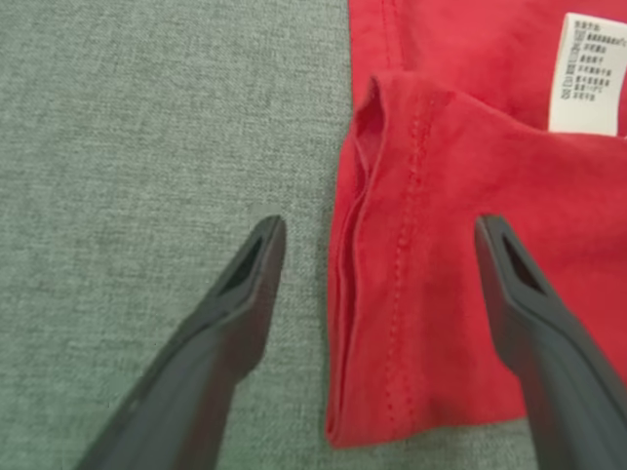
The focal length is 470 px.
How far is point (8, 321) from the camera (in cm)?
9.5
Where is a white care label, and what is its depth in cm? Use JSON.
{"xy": [591, 76], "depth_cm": 12.9}
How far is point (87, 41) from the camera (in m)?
0.135
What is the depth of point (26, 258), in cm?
10.1
